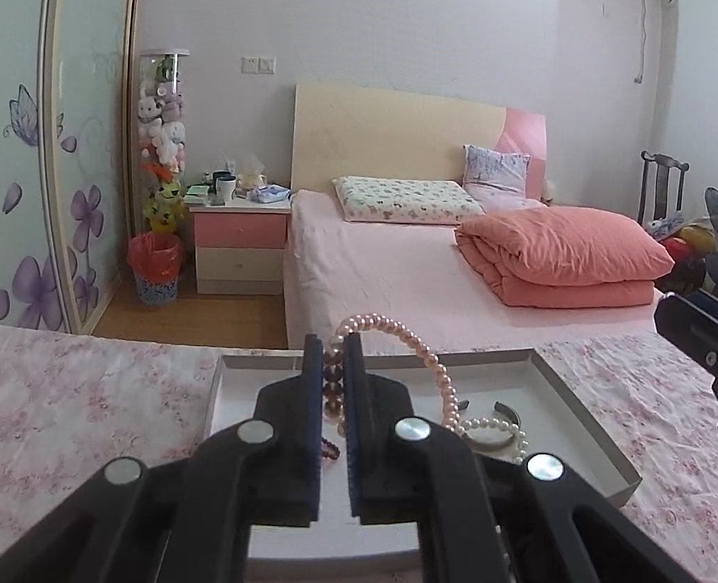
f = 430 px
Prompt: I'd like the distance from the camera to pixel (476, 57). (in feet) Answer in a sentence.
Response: It's about 6.9 ft away.

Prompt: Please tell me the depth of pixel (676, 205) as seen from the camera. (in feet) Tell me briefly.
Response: 7.4 ft.

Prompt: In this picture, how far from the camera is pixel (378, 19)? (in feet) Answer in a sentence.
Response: It's about 6.3 ft away.

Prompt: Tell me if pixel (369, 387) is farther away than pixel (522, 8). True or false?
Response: False

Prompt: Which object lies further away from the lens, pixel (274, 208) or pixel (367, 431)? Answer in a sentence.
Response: I'd go with pixel (274, 208).

